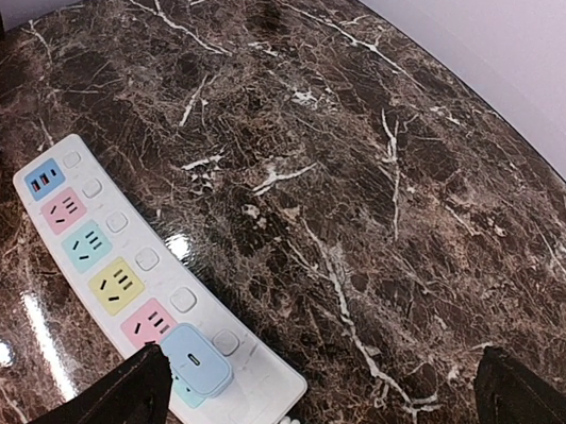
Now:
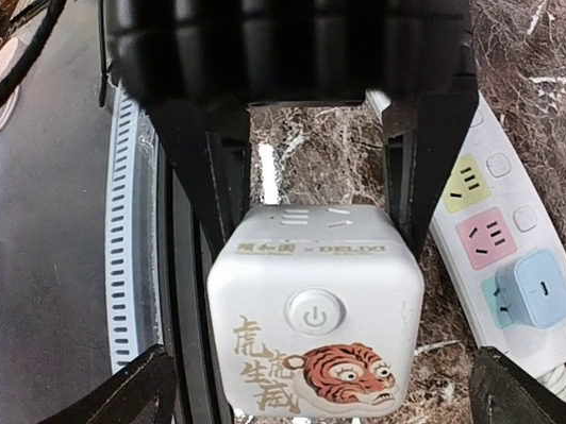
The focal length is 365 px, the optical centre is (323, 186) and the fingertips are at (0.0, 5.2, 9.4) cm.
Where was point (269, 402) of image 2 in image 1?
out of view
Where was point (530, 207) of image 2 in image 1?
[185, 288]
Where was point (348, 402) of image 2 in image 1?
out of view
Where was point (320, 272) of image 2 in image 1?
out of view
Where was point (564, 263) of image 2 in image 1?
[236, 327]
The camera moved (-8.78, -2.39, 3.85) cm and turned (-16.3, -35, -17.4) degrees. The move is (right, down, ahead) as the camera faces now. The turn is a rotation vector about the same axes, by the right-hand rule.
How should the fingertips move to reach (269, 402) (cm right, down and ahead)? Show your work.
Same point in image 1: out of view, so can't triangulate
Depth: about 9.5 cm
Right of the camera: about -1.6 cm
Down from the camera: about 6.4 cm
From the fingertips = (right, down, depth) - fingertips = (-1.6, 6.4, 9.5) - (0.0, 5.2, 9.4) = (-1.6, 1.2, 0.1) cm
Between the fingers? maybe
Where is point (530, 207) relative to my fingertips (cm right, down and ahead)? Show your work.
Same point in image 1: (185, 288)
Lens distortion: too large to triangulate
Depth: about 21.9 cm
Right of the camera: about 14.0 cm
Down from the camera: about 1.4 cm
From the fingertips = (right, down, depth) - fingertips = (14.0, 1.4, 21.9) - (0.0, 5.2, 9.4) = (14.0, -3.8, 12.5) cm
Between the fingers? no
